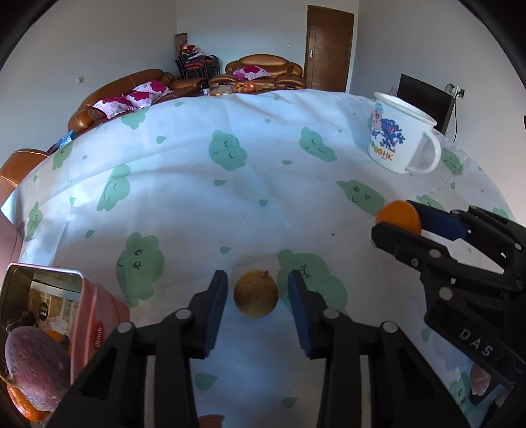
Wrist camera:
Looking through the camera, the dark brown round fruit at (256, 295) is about ten centimetres away.
